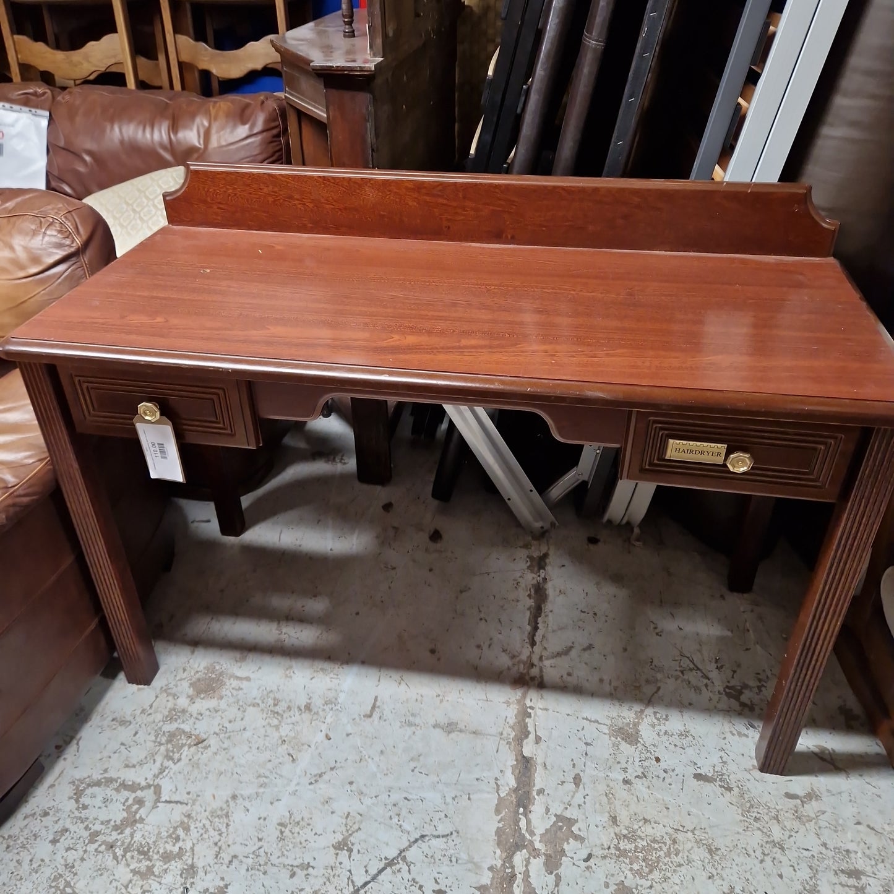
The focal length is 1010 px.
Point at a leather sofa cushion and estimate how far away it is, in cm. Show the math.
Location: (156, 133)
Opposite edges: (50, 142), (286, 124)
Size in the image = √((286 − 50)² + (142 − 124)²) = 237 px
Real size ≈ 51.1 cm
Distance from the camera = focal length × real size ÷ size in the image = 1010 × 51.1 ÷ 237 = 217.8 cm
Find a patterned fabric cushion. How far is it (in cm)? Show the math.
Location: (136, 206)
Opposite edges: (109, 228), (184, 167)
Size in the image = √((184 − 109)² + (228 − 167)²) = 97 px
Real size ≈ 19.1 cm
Distance from the camera = focal length × real size ÷ size in the image = 1010 × 19.1 ÷ 97 = 198.9 cm
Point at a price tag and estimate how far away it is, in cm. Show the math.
Location: (159, 446)
Opposite edges: (142, 404), (172, 480)
Size in the image = √((172 − 142)² + (480 − 404)²) = 82 px
Real size ≈ 11.5 cm
Distance from the camera = focal length × real size ÷ size in the image = 1010 × 11.5 ÷ 82 = 141.6 cm
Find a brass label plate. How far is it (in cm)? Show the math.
Location: (695, 451)
Opposite edges: (665, 449), (725, 454)
Size in the image = √((725 − 665)² + (454 − 449)²) = 60 px
Real size ≈ 7.8 cm
Distance from the camera = focal length × real size ÷ size in the image = 1010 × 7.8 ÷ 60 = 131.3 cm
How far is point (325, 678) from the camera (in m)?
1.74
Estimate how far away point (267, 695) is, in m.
1.71
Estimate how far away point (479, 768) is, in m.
1.60
